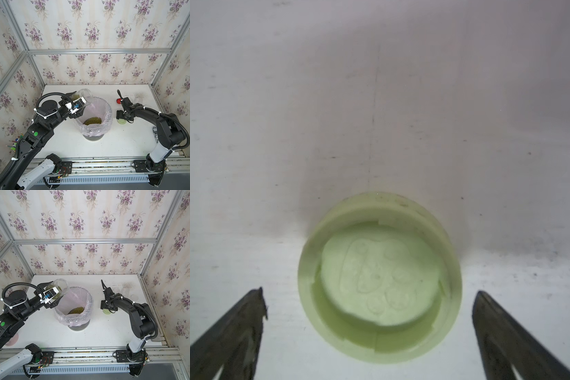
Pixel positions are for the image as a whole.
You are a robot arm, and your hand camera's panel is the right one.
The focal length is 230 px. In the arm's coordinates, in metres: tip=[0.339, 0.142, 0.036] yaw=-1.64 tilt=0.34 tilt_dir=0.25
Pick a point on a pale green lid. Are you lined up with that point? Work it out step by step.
Pale green lid: pixel (380, 278)
Going straight down, the gripper lands at: (372, 272)
Error right in the image: about 0.004 m
Error up in the image: about -0.004 m
Image right, in the arm's axes = (cos(yaw), sin(yaw)) = (cos(-1.64), sin(-1.64)) = (-0.069, -0.998)
Image up, in the arm's axes = (-sin(yaw), cos(yaw)) = (0.998, -0.069)
Move = error right * image right + error up * image up = 0.004 * (-0.069, -0.998) + (-0.004) * (0.998, -0.069) = (-0.004, -0.004) m
Target = tip + move = (0.339, 0.142) + (-0.004, -0.004) = (0.335, 0.138) m
Distance to move = sqrt((-0.004)^2 + (-0.004)^2) = 0.006 m
Lined up (within 0.02 m)? 0.006 < 0.02, so yes
